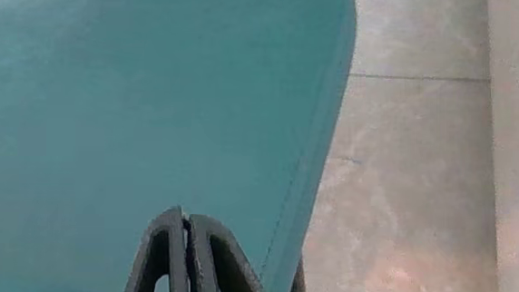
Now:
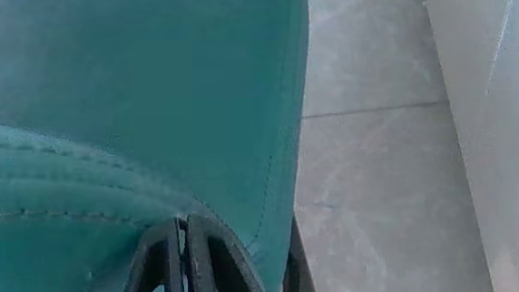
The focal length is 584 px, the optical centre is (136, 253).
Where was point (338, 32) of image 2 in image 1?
[395, 0]
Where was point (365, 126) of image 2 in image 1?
[403, 92]
